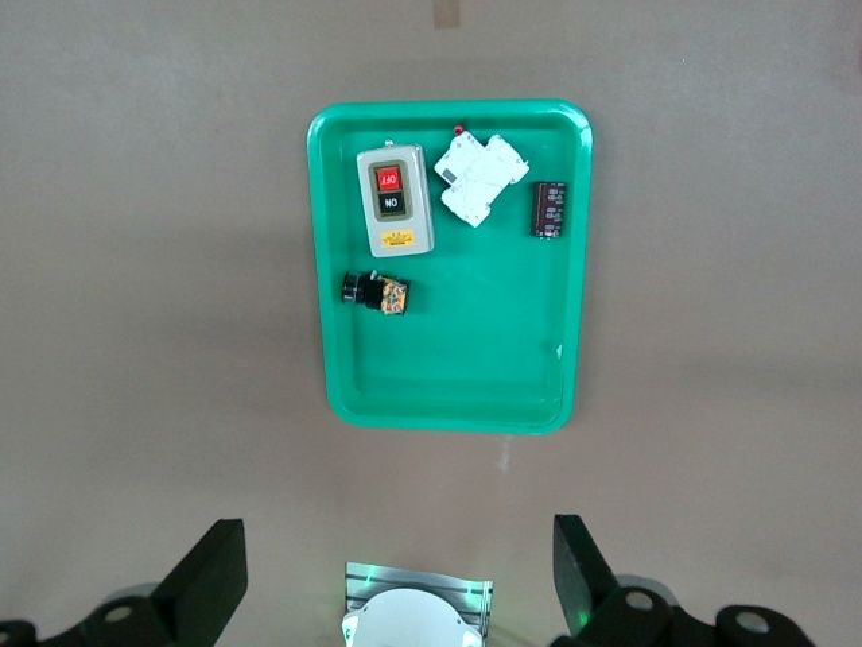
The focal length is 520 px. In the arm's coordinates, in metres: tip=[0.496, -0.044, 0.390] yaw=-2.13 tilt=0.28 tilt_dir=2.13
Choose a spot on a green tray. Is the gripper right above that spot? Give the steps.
Green tray: at (480, 356)
Spot straight below the gripper: (471, 260)
Error right in the image ≈ 0.009 m
Error up in the image ≈ -0.105 m
Image right, in the arm's axes = (cos(yaw), sin(yaw)) = (cos(-2.13), sin(-2.13)) = (-0.531, -0.848)
Image up, in the arm's axes = (-sin(yaw), cos(yaw)) = (0.848, -0.531)
Move = error right * image right + error up * image up = 0.009 * (-0.531, -0.848) + (-0.105) * (0.848, -0.531) = (-0.094, 0.048) m
Goal = tip + move = (0.496, -0.044) + (-0.094, 0.048) = (0.402, 0.004) m
Length of the move = sqrt((-0.094)^2 + 0.048^2) = 0.106 m
Lined up (within 0.02 m)? 0.106 >= 0.02, so no
